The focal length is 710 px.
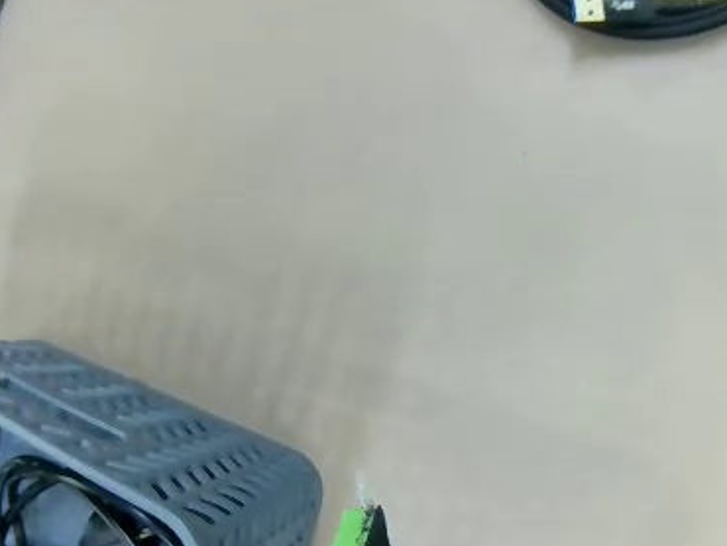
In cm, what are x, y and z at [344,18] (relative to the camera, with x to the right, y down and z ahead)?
(-1.0, -12.3, 32.9)

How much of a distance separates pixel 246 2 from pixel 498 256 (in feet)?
0.599

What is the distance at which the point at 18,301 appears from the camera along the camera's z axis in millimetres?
386

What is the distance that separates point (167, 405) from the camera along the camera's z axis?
0.337 meters

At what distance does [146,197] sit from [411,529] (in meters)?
0.212

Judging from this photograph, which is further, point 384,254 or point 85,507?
point 85,507

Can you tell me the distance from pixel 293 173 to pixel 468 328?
0.359ft

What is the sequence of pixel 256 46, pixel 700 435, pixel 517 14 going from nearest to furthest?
pixel 700 435
pixel 517 14
pixel 256 46

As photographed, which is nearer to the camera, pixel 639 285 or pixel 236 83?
pixel 639 285

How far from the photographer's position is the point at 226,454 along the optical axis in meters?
0.289

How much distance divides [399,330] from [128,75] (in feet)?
0.671

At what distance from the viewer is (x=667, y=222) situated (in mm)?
281

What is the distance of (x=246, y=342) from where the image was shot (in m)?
0.338

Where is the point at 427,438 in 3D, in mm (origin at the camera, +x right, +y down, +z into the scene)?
(28, 73, 308)

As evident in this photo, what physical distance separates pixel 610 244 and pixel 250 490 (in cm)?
17.7

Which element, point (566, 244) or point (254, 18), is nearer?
point (566, 244)

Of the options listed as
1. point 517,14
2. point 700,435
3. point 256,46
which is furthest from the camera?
point 256,46

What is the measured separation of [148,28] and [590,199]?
24.9 centimetres

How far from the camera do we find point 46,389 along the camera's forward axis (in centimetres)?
29.1

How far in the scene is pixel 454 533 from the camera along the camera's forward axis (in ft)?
0.993

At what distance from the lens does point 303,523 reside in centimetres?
30.5

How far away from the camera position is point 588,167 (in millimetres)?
292

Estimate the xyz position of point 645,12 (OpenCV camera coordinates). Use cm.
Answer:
(11.5, -10.9, 26.5)
